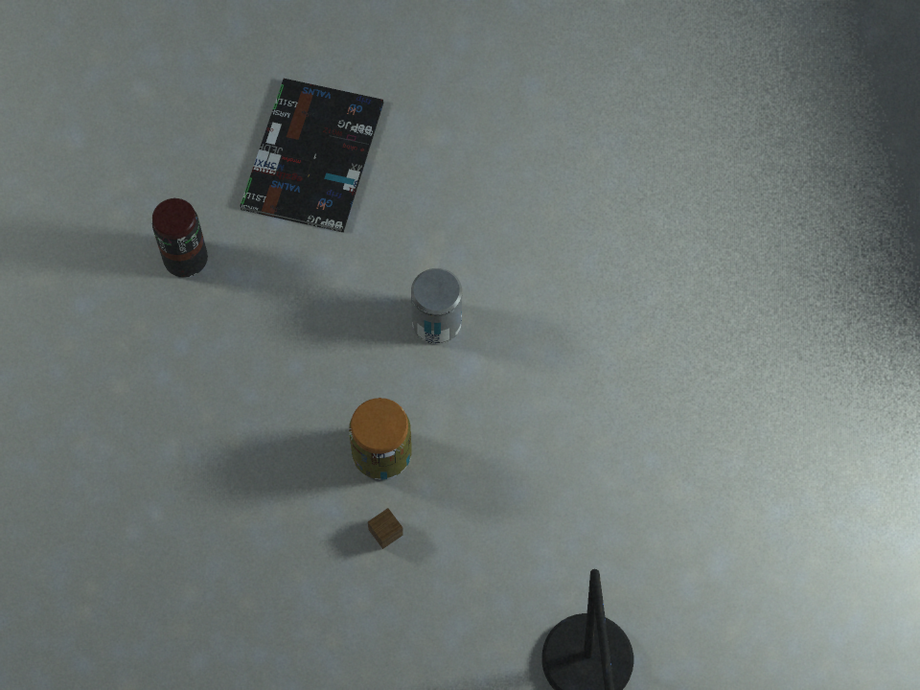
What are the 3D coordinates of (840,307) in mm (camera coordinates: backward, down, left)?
(-2642, -57, -573)

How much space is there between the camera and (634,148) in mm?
2755

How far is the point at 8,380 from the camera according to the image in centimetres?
258.0

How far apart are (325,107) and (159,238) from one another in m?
0.381

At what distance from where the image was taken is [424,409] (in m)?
2.566

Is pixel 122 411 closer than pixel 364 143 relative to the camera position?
Yes

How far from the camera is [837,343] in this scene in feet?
8.585

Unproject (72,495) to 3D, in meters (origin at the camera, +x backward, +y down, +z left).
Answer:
(-2.506, 0.215, 0.553)

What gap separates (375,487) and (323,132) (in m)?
0.591

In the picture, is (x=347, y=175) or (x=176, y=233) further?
(x=347, y=175)

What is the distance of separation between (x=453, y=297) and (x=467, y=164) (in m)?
0.307

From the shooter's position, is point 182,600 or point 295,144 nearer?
point 182,600

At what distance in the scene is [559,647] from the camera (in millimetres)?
2402

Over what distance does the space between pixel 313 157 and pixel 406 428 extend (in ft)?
1.726

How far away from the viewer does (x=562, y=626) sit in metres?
2.414

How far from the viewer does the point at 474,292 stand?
2647 millimetres

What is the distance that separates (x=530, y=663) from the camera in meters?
2.411
